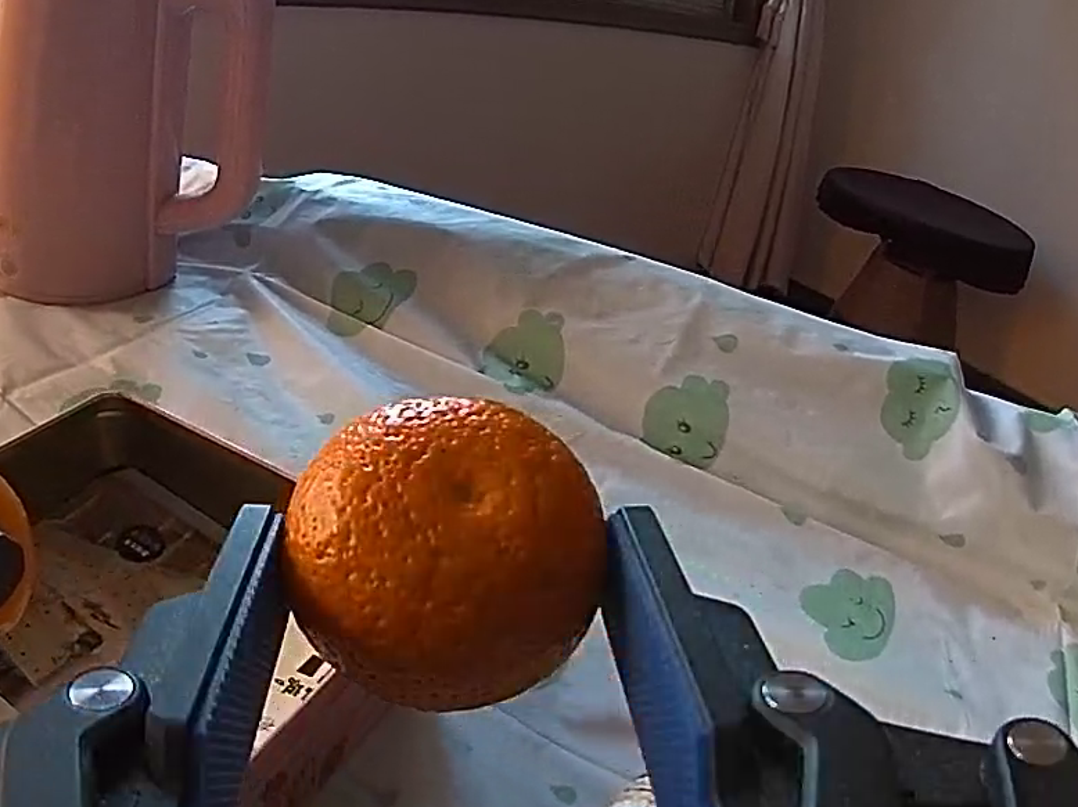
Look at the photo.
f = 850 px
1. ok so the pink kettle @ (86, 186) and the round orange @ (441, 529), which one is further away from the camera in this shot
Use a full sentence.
Looking at the pink kettle @ (86, 186) and the round orange @ (441, 529), the one further back is the pink kettle.
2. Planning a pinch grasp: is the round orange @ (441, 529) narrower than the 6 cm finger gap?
Yes.
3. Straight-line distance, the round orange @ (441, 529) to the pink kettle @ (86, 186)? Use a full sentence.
The round orange @ (441, 529) and the pink kettle @ (86, 186) sit about 40.8 cm from each other.
